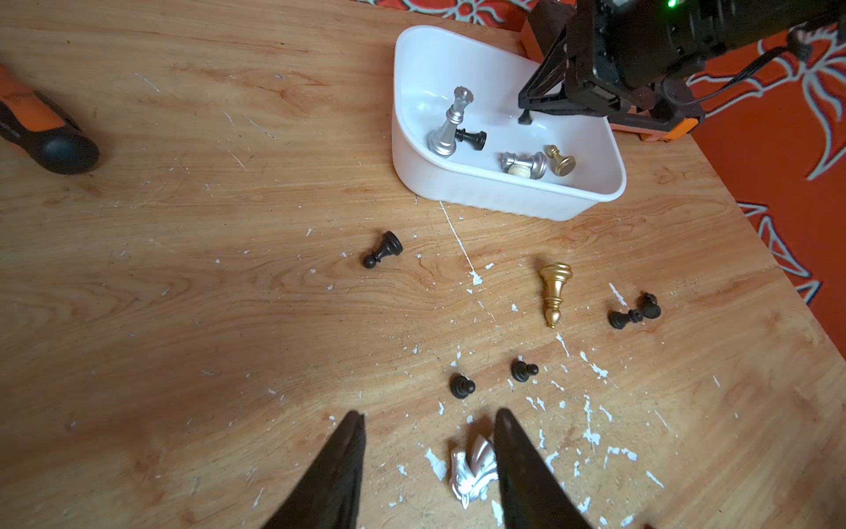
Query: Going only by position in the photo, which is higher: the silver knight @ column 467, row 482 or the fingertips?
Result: the fingertips
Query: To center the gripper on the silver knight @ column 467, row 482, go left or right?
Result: right
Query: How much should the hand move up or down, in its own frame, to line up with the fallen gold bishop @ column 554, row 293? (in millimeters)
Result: 69 millimeters down
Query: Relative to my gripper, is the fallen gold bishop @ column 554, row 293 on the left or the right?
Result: right
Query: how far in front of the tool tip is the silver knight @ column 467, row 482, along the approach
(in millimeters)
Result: roughly 51 millimeters
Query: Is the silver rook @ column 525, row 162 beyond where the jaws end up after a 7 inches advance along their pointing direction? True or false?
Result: true
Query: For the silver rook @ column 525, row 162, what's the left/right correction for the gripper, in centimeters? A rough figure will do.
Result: 11 centimeters to the right
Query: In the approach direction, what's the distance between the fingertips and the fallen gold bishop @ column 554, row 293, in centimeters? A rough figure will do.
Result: roughly 17 centimeters
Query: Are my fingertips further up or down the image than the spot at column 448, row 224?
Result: down
